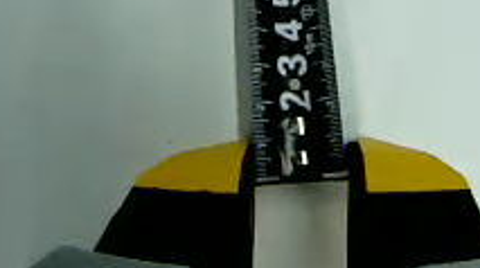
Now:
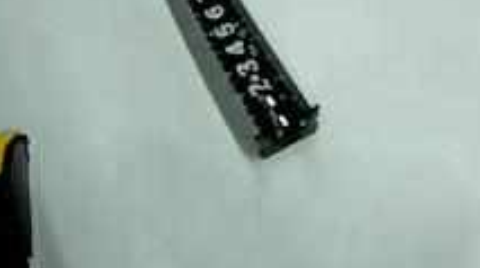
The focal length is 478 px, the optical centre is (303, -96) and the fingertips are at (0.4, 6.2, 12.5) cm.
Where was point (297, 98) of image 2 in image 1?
[334, 139]
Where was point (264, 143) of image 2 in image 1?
[263, 170]
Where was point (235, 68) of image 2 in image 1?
[276, 61]
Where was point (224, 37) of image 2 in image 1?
[281, 7]
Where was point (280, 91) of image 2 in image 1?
[319, 118]
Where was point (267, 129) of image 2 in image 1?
[275, 156]
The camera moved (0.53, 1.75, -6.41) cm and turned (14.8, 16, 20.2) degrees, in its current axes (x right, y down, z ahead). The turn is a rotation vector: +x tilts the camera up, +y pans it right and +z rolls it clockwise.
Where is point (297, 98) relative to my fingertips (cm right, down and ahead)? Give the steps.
In image 1: (334, 139)
Lens distortion: noticeable, but triangulation still works here
Corrected for the turn = (334, 139) rotated by (-14.8, -16, -20.2) degrees = (314, 309)
Shift in y = 309 − 98 = 211 px
Pixels from centre = 309 − (-96) = 405 px
Depth = (focal length × move down − pixels from centre × move ahead) / shift = (478 × 1.75 − 405 × (-6.41)) / 211 = (836.5 − (-2596.05)) / 211 = 3432.55 / 211 = 16.3 cm
Right of the camera ≈ -0.2 cm
Down from the camera ≈ 7.0 cm
From the fingertips = (right, down, depth) − fingertips = (-0.2, 7.0, 16.3) − (0.4, 6.2, 12.5) = (-0.6, 0.8, 3.8) cm
Between the fingers? no
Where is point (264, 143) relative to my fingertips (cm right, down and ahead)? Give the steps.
In image 1: (263, 170)
Lens distortion: noticeable, but triangulation still works here
Corrected for the turn = (263, 170) rotated by (-14.8, -16, -20.2) degrees = (248, 401)
Shift in y = 401 − 143 = 258 px
Pixels from centre = 401 − (-96) = 497 px
Depth = (focal length × move down − pixels from centre × move ahead) / shift = (478 × 1.75 − 497 × (-6.41)) / 258 = (836.5 − (-3185.77)) / 258 = 4022.27 / 258 = 15.6 cm
Right of the camera ≈ -1.4 cm
Down from the camera ≈ 8.6 cm
From the fingertips = (right, down, depth) − fingertips = (-1.4, 8.6, 15.6) − (0.4, 6.2, 12.5) = (-1.8, 2.4, 3.1) cm
Between the fingers? no
